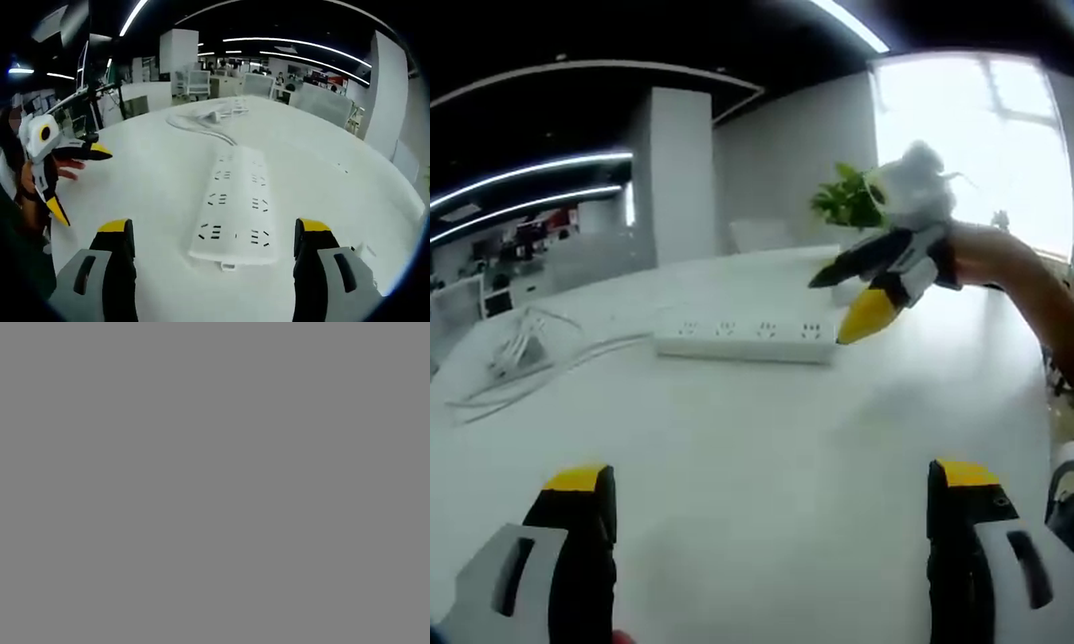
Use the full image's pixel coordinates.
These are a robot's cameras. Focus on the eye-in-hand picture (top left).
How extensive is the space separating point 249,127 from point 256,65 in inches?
201.47

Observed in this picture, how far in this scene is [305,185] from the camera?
223 millimetres

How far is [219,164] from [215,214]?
98 millimetres

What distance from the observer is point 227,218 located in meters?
0.14

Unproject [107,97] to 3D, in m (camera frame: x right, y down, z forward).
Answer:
(-1.325, -0.765, 1.271)

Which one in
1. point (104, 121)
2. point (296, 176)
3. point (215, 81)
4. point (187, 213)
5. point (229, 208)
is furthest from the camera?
point (215, 81)

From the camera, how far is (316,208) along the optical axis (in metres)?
0.18

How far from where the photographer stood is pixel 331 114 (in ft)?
2.39

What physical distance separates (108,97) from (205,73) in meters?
1.92

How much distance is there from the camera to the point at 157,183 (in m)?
0.23

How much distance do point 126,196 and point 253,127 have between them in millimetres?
392

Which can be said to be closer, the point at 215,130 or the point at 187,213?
the point at 187,213

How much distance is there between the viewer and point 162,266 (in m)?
0.12

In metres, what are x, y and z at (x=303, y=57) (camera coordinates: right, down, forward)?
(3.055, -3.513, 3.173)

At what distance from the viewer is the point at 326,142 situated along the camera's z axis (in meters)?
0.38

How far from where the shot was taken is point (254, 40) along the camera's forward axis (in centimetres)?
358.9

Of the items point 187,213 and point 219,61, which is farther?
point 219,61
